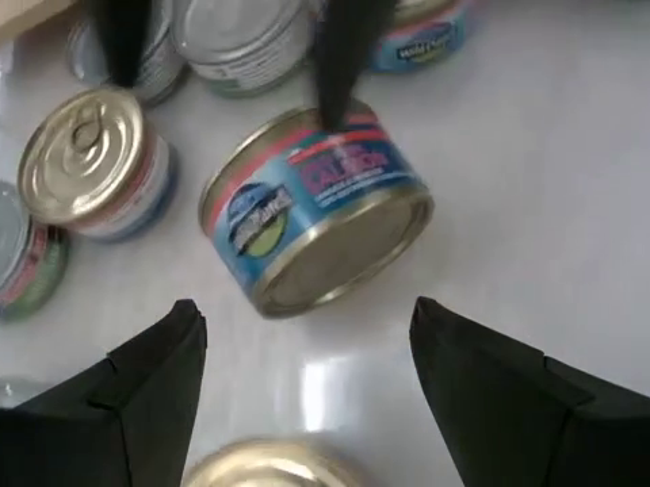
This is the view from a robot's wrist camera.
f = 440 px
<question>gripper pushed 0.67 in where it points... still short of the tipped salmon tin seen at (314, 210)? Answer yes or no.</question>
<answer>Yes.</answer>
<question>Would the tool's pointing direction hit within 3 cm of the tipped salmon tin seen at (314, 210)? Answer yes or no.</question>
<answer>Yes.</answer>
